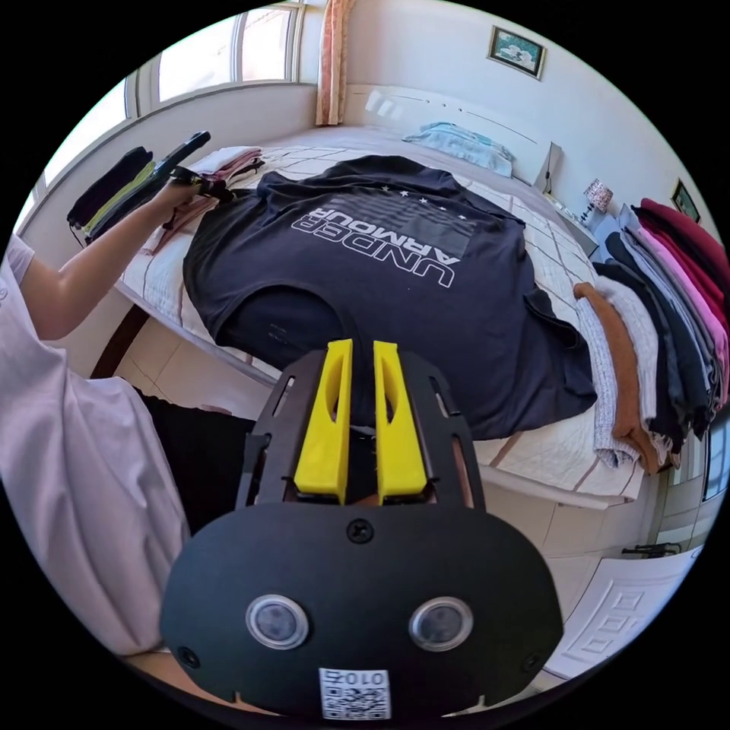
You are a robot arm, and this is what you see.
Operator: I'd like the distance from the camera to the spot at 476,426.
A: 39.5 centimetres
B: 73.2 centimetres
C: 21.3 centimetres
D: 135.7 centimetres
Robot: C: 21.3 centimetres
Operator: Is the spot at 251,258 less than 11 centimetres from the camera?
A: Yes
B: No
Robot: B: No
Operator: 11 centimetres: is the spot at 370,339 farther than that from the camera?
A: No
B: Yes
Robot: B: Yes
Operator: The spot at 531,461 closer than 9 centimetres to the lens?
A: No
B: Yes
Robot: A: No
